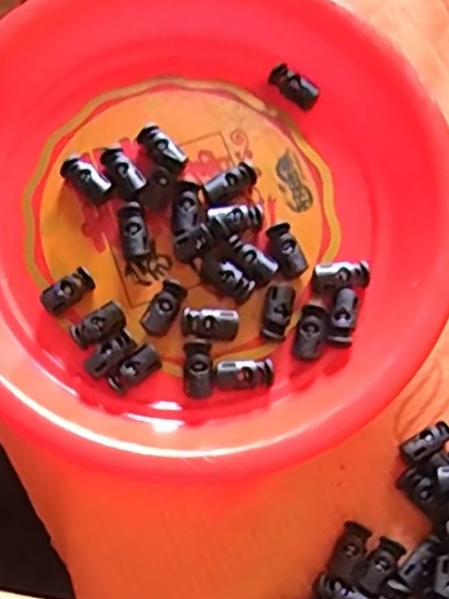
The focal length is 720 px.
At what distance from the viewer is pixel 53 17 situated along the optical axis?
1.255 ft

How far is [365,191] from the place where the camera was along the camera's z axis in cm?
38.2

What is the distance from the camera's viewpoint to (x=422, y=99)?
0.374m

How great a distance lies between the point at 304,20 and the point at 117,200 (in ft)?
0.424

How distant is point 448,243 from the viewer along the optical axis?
0.353 metres

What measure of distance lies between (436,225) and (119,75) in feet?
0.592

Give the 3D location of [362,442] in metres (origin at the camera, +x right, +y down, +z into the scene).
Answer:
(0.068, 0.071, 0.357)

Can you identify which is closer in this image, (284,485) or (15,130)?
(284,485)

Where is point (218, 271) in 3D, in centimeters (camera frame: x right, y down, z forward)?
(-0.4, -1.3, 35.5)

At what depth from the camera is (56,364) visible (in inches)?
13.54

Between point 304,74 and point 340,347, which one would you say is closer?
point 340,347

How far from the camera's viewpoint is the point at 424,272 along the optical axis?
0.353 metres

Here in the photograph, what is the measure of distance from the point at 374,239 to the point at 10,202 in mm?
183

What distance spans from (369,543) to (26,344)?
0.189 meters

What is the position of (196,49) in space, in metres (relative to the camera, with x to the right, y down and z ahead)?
(-0.016, -0.129, 0.397)

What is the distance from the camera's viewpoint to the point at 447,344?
1.251ft

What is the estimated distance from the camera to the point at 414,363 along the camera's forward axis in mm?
336

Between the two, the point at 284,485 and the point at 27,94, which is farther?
the point at 27,94

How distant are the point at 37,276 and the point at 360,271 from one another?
16.0cm

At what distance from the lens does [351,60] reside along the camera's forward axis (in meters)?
0.385

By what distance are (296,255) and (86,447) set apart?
5.38 inches
